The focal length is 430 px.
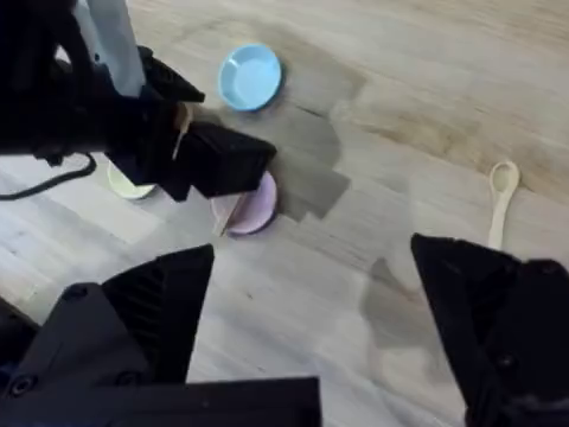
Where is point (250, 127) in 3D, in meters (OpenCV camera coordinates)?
(-0.038, -0.098, 0.497)

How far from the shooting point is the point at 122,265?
0.542 m

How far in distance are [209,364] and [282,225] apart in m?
0.173

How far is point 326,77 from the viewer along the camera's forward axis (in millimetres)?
469

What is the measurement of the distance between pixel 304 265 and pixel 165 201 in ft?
0.629

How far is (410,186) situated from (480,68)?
0.133 metres

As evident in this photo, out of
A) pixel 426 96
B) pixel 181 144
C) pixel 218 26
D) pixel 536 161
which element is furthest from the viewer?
pixel 218 26

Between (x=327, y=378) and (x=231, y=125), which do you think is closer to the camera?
(x=327, y=378)

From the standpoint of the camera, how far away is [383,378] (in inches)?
16.29

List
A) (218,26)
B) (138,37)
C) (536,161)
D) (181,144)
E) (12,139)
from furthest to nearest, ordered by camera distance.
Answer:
(138,37) > (218,26) > (536,161) > (181,144) > (12,139)

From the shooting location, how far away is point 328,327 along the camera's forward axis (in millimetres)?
439

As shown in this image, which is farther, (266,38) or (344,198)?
(266,38)

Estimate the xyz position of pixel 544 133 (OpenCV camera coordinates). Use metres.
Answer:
(0.238, -0.073, 0.383)

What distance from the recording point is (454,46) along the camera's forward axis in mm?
422

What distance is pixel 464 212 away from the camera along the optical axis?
40.2 cm

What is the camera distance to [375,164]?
43.9cm

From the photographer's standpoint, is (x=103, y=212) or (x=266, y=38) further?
(x=103, y=212)

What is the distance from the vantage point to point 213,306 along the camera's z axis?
0.489 m

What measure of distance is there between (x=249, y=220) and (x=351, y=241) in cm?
11.3

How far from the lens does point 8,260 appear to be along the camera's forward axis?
612mm

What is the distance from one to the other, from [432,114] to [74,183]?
17.95 inches

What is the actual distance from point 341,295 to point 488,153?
198 millimetres

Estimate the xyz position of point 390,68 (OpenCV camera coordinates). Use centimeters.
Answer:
(11.0, -15.1, 44.4)
